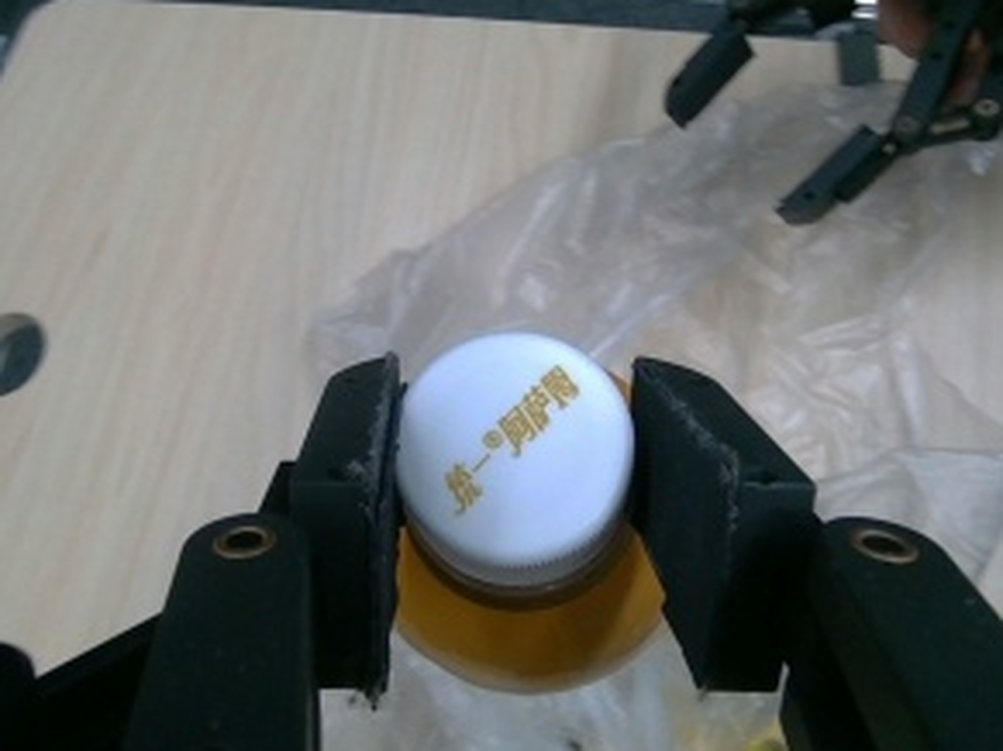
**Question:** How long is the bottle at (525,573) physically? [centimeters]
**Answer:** Around 5 centimetres

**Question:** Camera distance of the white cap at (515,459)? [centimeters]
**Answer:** Around 9 centimetres

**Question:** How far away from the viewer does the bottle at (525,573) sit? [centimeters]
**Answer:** Around 9 centimetres

